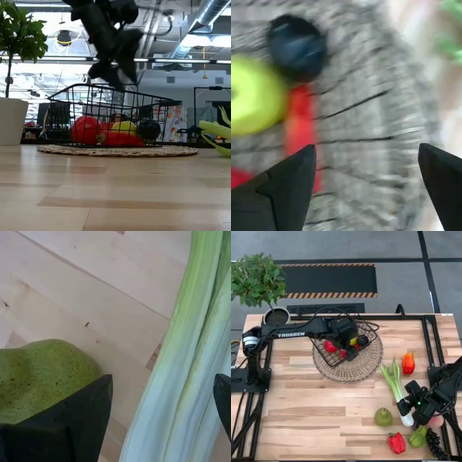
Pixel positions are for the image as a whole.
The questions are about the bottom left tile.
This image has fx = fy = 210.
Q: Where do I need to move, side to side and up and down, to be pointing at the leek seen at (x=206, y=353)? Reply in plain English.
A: The planar move that aligns the end effector with the leek seen at (x=206, y=353) is 0.027 m to the right and 0.008 m up.
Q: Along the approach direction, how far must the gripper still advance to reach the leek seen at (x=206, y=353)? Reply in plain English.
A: For the fingertips to be even with the leek seen at (x=206, y=353), the arm must advance 0.019 m.
